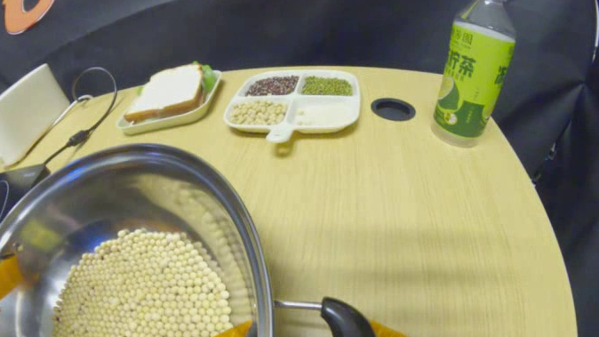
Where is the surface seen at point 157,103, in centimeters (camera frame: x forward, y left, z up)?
(35.0, 19.1, 10.9)

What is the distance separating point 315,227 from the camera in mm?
222

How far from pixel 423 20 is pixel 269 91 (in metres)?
0.38

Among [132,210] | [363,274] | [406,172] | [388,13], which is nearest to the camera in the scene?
[363,274]

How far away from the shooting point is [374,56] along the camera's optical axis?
55.4cm

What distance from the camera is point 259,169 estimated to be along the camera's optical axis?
0.919ft

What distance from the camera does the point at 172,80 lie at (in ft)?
1.30

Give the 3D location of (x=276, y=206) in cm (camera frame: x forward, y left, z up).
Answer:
(24.2, 1.9, -3.7)

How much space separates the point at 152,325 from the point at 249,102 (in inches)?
11.94

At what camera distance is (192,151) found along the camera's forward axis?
31.8cm

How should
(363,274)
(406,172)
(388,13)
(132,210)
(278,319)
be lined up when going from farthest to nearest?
(388,13), (406,172), (132,210), (363,274), (278,319)

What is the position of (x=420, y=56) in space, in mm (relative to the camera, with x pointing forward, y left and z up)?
(537, -255, 287)

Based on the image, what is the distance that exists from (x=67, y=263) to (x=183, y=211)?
148 mm

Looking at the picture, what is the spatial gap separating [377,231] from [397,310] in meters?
0.07

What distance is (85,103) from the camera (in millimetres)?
515

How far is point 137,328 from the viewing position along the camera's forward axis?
15.3cm

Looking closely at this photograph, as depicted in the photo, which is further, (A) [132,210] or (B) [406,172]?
(B) [406,172]

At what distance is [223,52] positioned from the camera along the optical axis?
1.854 feet

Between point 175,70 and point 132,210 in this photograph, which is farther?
point 175,70

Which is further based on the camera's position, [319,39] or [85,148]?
[319,39]

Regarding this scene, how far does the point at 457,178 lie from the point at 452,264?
105mm

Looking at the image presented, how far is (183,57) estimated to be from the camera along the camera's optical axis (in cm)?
56.9

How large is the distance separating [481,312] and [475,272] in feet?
0.12
